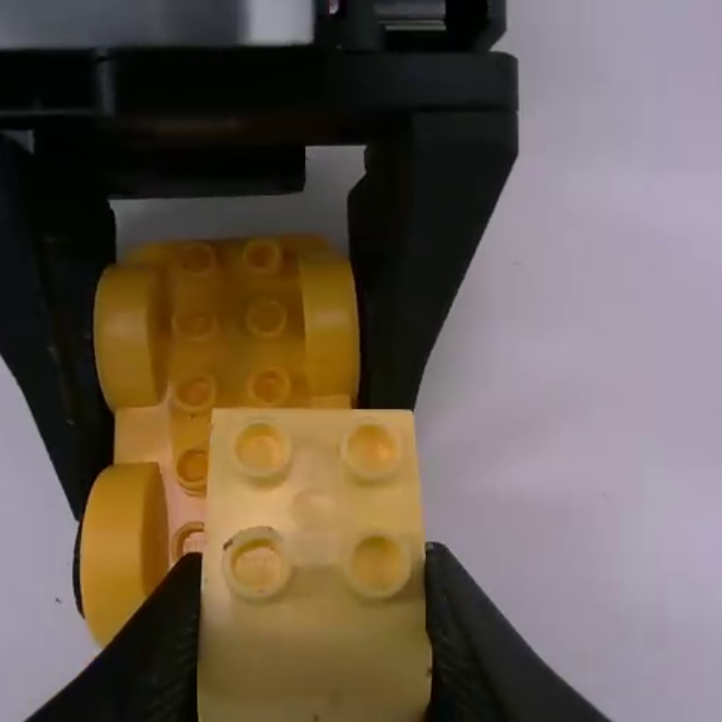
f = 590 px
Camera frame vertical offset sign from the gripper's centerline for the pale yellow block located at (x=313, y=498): up
